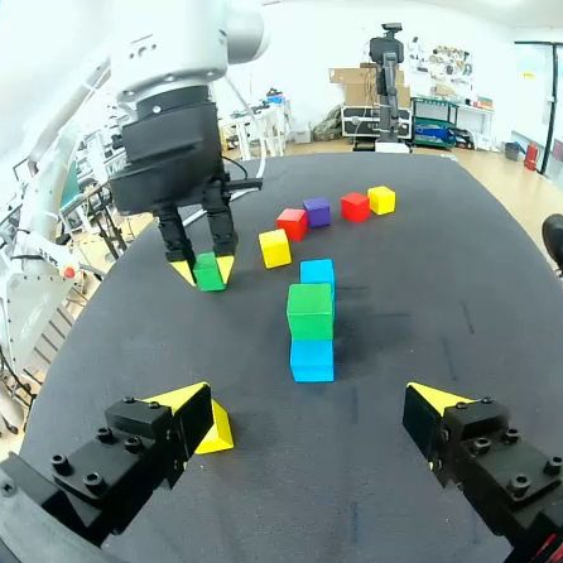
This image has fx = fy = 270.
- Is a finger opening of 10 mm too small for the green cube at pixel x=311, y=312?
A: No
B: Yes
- B
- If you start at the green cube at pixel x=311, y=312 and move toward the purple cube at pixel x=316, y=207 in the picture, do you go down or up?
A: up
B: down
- A
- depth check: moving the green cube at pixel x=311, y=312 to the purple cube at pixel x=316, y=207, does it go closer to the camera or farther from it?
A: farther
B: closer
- A
